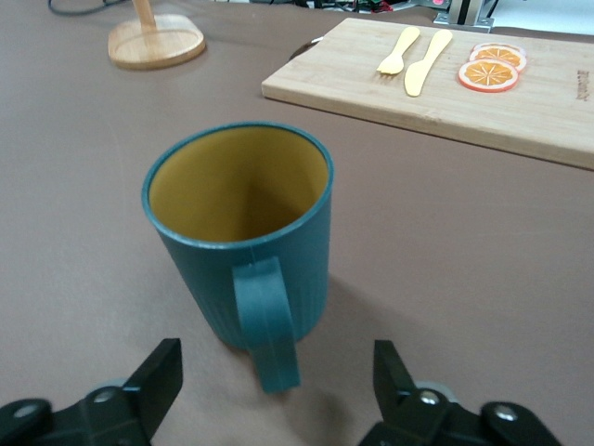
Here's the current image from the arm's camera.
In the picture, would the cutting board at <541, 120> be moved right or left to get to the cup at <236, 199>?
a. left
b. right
a. left
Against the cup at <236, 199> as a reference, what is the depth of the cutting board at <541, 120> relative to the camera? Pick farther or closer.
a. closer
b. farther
b. farther
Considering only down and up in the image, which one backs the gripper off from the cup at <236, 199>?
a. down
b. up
a. down
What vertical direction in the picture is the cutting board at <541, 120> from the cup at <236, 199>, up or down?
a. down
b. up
b. up
